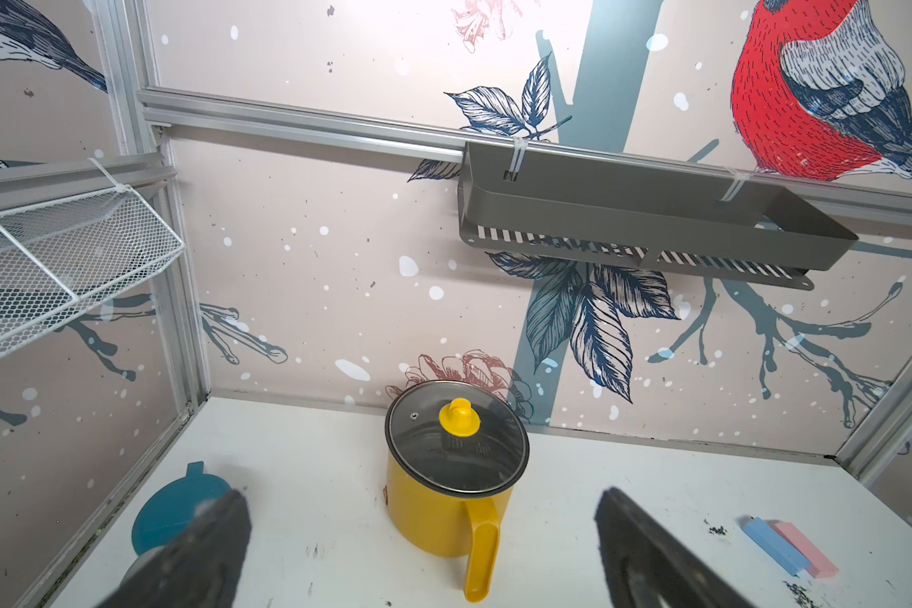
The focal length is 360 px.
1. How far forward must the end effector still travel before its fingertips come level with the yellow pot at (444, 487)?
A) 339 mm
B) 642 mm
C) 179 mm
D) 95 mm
C
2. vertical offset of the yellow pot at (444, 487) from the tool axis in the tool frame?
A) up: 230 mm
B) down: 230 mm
B
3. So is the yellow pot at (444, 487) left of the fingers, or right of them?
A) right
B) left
A
